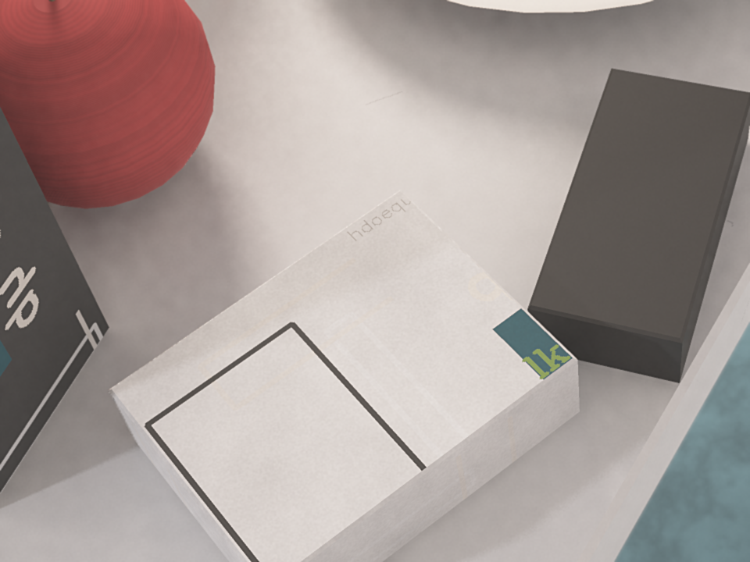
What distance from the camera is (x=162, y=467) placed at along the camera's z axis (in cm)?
38.1

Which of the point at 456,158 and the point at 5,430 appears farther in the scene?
the point at 456,158

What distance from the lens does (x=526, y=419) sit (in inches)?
14.77

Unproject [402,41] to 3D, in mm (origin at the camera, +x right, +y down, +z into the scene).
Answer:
(8, -72, 472)

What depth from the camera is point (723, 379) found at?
119.8 centimetres

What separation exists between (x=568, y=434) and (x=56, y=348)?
0.13 m

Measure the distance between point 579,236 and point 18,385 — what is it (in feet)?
0.48

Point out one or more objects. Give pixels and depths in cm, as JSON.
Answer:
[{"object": "box", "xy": [643, 223], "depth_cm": 39.8}]

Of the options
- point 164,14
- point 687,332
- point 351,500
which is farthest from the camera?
point 164,14

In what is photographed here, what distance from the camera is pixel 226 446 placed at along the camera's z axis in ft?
1.21

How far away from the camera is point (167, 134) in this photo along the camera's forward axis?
41.5cm

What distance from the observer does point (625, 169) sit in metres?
0.41

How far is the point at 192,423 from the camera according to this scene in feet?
1.23

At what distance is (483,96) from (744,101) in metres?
0.08

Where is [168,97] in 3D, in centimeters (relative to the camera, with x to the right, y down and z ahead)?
(-5.4, -4.8, 41.0)

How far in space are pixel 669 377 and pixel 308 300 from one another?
93 mm

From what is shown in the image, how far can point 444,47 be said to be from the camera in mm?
468

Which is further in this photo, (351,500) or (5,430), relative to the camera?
(5,430)
